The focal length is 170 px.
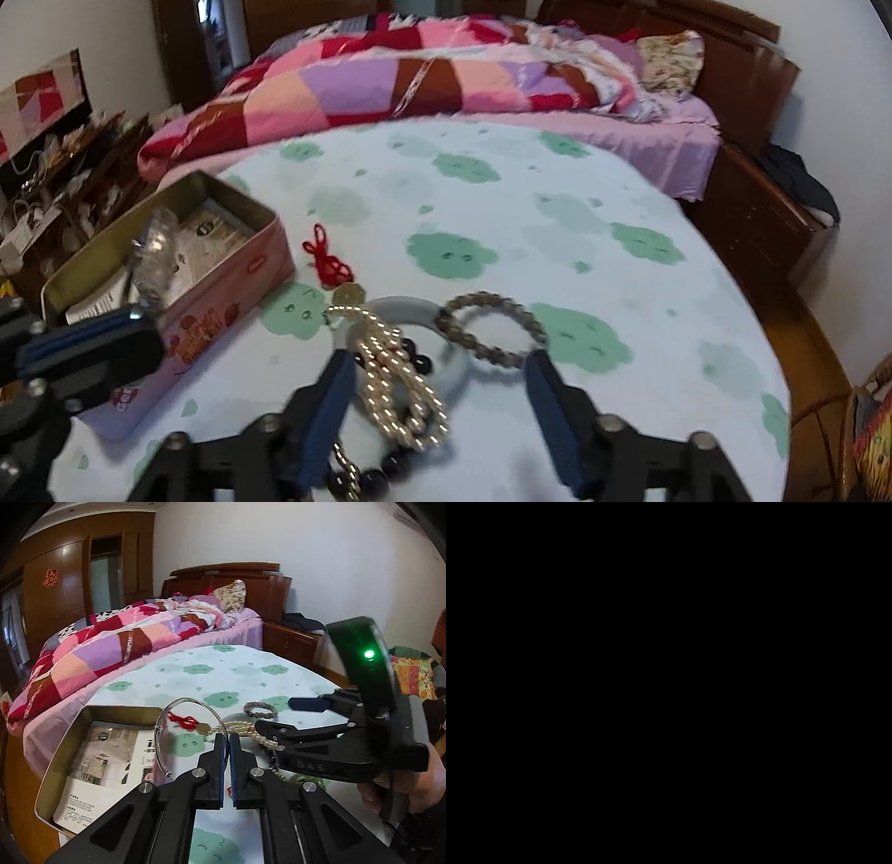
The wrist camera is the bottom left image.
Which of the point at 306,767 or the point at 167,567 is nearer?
the point at 306,767

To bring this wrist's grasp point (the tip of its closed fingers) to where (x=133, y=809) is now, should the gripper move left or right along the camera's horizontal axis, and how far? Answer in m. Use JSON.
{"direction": "left", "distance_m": 0.038}

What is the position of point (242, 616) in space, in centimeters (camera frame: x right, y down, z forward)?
(15.6, -69.3, 141.7)

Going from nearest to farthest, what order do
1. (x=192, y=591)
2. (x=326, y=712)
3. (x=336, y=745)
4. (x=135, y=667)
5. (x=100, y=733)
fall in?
1. (x=336, y=745)
2. (x=100, y=733)
3. (x=326, y=712)
4. (x=135, y=667)
5. (x=192, y=591)

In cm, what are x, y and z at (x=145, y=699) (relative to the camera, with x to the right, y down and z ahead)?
(-15.3, 1.0, 30.8)

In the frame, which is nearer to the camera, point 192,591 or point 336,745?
point 336,745

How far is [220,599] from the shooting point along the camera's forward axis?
1488 millimetres

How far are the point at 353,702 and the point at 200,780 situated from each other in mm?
157

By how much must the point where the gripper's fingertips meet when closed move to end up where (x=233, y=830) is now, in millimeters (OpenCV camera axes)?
(9, 108, 7)

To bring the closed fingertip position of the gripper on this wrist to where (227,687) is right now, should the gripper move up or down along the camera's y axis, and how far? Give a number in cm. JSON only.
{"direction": "up", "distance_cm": 4.7}

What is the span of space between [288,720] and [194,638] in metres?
0.905

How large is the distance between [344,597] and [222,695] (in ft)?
5.352

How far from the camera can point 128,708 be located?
224 mm

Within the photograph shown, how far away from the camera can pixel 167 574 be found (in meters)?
2.376

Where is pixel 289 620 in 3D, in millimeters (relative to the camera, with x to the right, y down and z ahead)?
(591, -675, 1397)

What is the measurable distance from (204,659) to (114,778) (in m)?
0.344

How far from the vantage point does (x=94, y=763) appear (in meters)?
0.177

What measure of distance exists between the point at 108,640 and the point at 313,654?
1.427 meters

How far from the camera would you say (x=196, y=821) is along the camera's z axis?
0.143m

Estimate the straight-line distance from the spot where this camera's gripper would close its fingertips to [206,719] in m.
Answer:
0.149

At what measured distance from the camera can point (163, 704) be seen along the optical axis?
0.300 meters

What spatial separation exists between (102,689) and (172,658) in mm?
203

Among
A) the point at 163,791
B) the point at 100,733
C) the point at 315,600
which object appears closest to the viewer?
the point at 163,791

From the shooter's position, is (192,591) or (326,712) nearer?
(326,712)

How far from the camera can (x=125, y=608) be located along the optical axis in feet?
5.398

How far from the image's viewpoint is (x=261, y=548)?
133.5 centimetres

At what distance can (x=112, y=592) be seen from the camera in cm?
251.1
